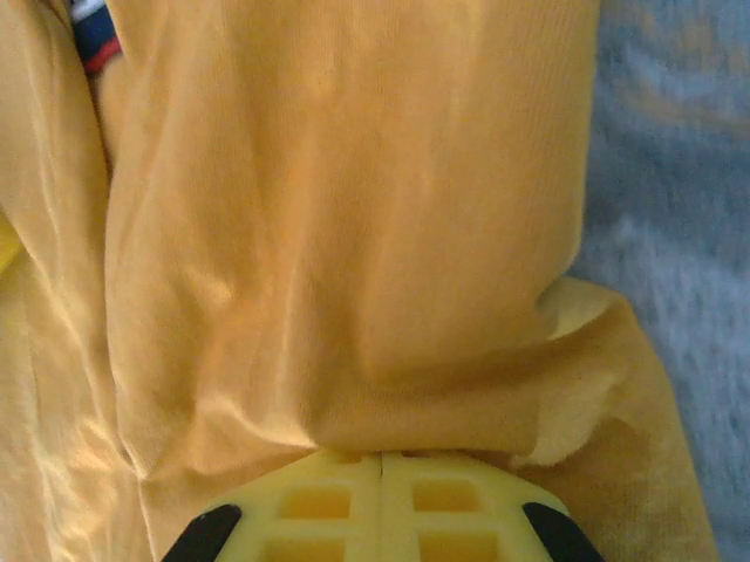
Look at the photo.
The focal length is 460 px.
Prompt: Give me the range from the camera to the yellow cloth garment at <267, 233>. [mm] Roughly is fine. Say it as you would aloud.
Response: One hundred four millimetres

